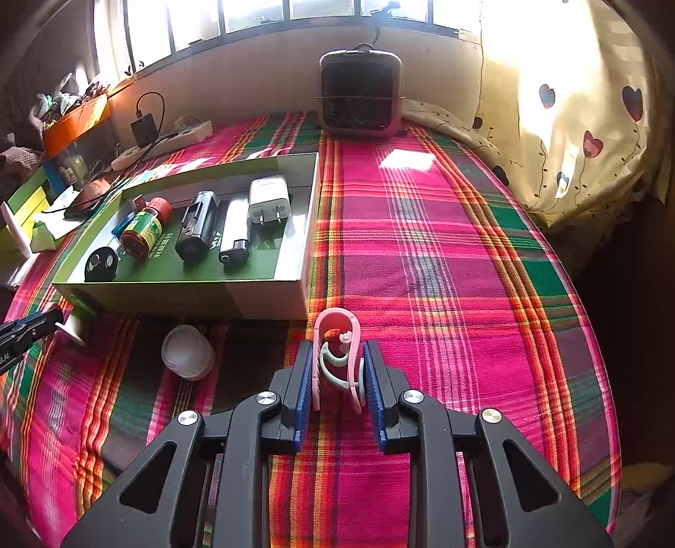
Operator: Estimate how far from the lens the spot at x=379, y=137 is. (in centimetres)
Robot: about 32.1cm
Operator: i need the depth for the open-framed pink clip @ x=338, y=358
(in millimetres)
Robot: about 113mm
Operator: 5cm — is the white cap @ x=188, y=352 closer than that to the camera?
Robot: no
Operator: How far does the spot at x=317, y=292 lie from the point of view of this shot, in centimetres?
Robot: about 15.8cm
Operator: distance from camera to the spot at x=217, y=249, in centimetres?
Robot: about 18.6cm
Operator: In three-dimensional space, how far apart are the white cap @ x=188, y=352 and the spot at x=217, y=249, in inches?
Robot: about 3.8in
